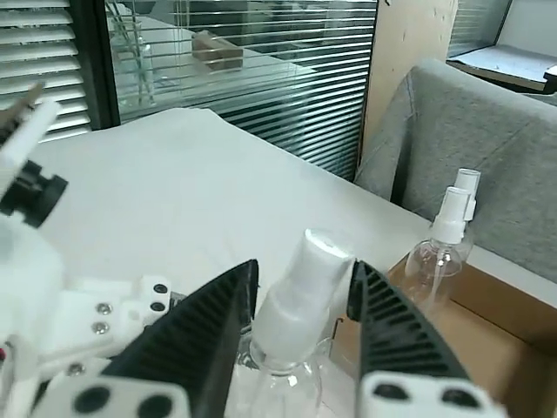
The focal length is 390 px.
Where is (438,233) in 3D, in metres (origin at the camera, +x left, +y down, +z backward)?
(-0.120, 0.019, -0.311)

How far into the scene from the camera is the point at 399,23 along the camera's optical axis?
105.9cm

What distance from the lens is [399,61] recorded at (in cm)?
112.1

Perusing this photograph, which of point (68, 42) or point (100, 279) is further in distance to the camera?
point (68, 42)

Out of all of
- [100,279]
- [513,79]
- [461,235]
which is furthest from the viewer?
[513,79]

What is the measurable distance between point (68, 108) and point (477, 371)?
26.85 inches

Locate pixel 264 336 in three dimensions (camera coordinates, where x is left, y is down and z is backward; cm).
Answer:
(0.8, 4.4, -13.5)

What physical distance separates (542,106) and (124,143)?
56.3cm

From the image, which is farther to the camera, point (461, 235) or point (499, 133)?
point (499, 133)

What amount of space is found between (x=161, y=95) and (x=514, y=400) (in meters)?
0.773

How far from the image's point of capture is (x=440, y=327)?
36.8cm

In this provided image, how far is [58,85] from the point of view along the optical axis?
2.106 ft

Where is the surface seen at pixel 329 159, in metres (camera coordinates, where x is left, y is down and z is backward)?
(-0.139, -0.162, -1.279)

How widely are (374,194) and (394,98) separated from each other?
13.8cm

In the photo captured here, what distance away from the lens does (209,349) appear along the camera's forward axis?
0.290 feet

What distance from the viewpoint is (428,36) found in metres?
1.185

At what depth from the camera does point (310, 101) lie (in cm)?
112.6

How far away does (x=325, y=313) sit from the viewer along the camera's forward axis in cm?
13.4

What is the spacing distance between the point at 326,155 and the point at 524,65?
84.7cm

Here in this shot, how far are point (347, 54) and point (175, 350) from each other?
3.923 ft

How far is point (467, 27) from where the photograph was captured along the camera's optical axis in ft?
5.098

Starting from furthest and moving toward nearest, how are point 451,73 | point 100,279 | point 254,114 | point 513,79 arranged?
point 513,79 → point 254,114 → point 451,73 → point 100,279
